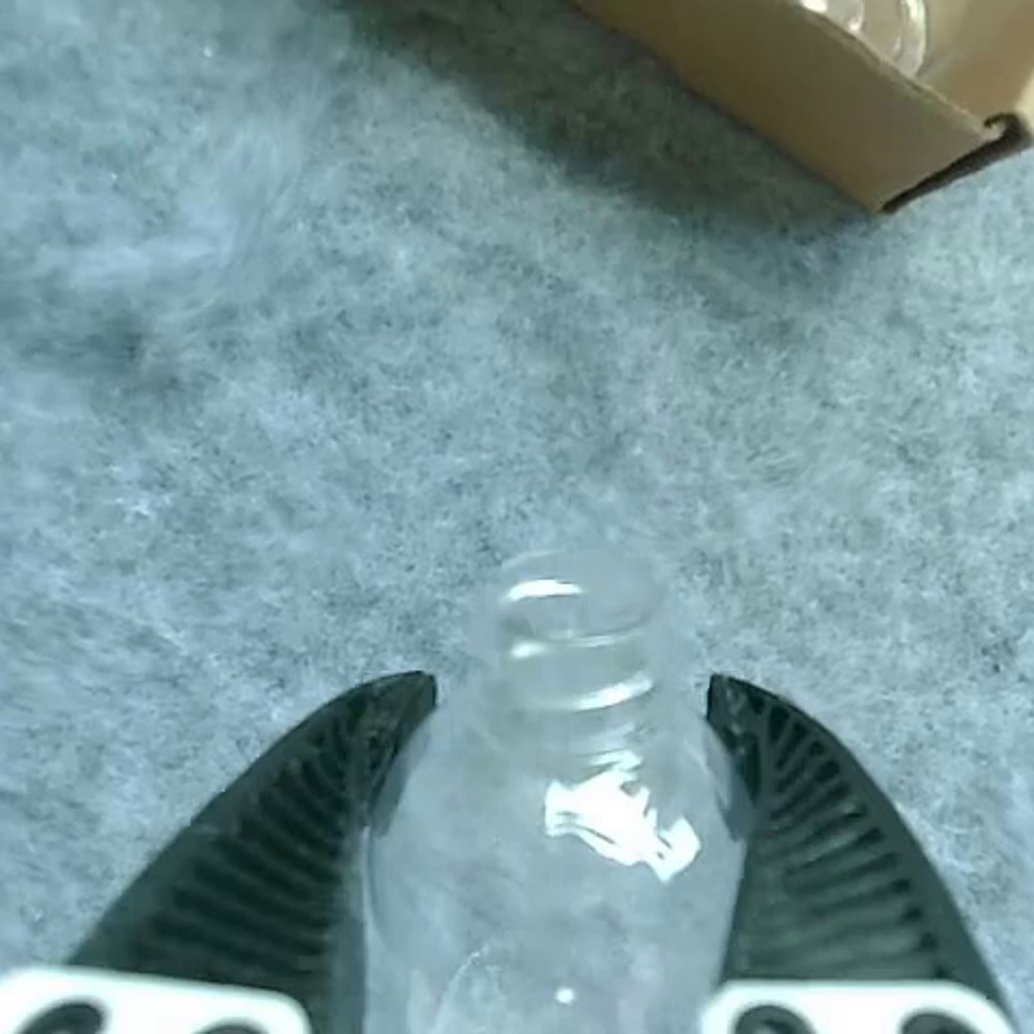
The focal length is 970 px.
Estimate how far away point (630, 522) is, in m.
0.174
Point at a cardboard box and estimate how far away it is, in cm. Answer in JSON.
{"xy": [885, 135], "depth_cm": 15.9}
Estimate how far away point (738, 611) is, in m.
0.177
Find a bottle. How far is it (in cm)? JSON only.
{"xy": [552, 872], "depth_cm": 10.3}
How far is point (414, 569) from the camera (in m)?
0.167
